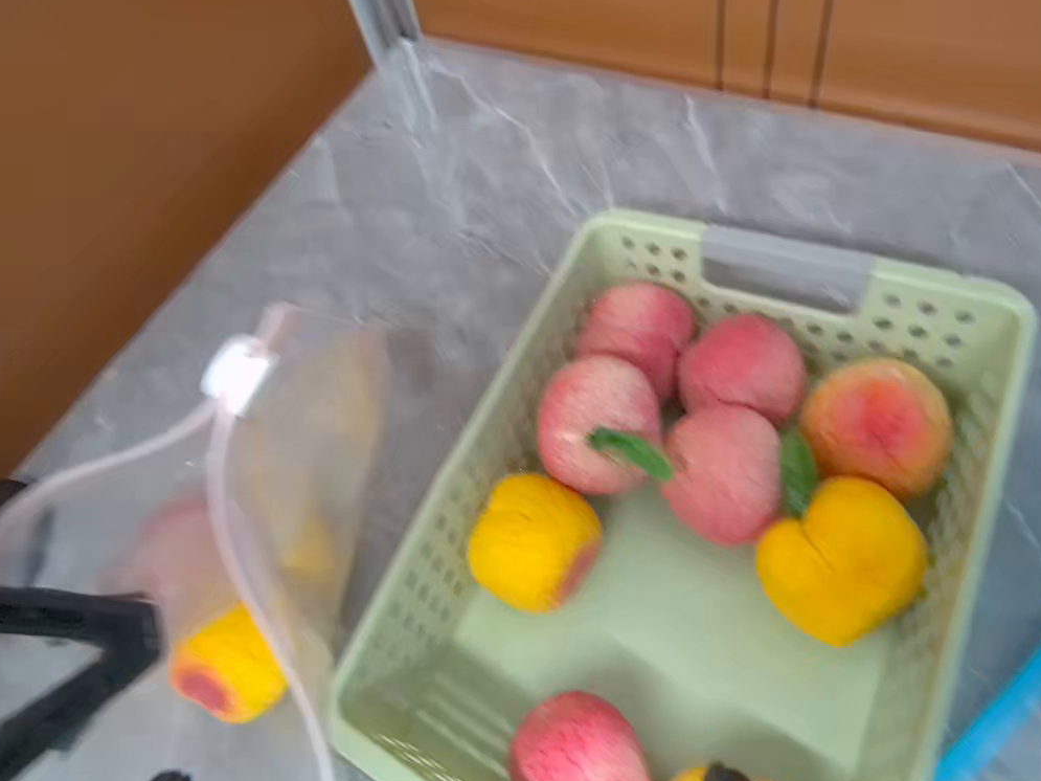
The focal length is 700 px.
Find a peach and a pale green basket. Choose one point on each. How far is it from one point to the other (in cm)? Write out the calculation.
Peach: at (877, 413), depth ≈ 31.5 cm
Pale green basket: at (668, 636), depth ≈ 34.9 cm
Difference in the image plane ≈ 13.3 cm
Depth difference = 34.9 - 31.5 = 3.4 cm
Straight-line distance = √(difference in the image plane² + depth difference²) = √(13.3² + 3.4²) = 13.7 cm
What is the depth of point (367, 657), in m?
0.32
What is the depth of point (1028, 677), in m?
0.30
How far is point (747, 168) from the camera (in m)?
0.49
